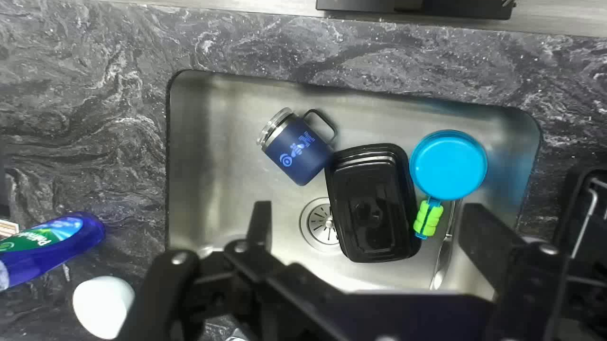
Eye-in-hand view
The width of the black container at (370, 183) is 5.9 inches.
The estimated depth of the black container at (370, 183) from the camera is 23.6 inches.
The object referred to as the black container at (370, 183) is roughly 8.6 inches long.
